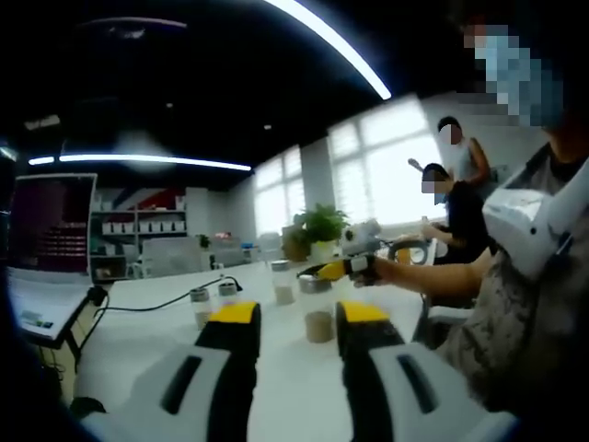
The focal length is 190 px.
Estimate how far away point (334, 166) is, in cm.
305.9
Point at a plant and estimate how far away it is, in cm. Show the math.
Position in the image: (324, 223)
Edges: (304, 234), (343, 212)
Span in pixels = √((343 − 304)² + (234 − 212)²) = 45 px
Actual span ≈ 28.2 cm
Depth = focal length × actual span / span in pixels = 190 × 28.2 / 45 = 119.1 cm
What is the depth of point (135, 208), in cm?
357.1
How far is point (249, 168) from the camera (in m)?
4.354
